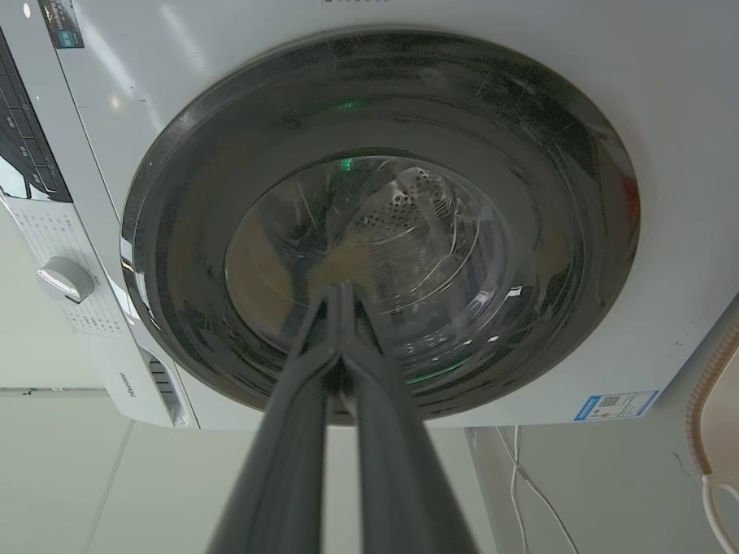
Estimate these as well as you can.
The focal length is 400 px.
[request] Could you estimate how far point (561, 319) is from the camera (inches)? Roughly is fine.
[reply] 18 in from the camera.
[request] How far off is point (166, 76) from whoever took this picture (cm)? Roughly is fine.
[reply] Looks like 31 cm.
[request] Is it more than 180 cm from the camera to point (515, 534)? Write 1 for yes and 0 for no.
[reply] 0
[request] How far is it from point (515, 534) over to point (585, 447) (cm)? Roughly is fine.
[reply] I get 52 cm.
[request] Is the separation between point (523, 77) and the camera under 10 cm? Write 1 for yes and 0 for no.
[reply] 0
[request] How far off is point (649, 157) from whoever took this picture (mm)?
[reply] 391 mm from the camera.
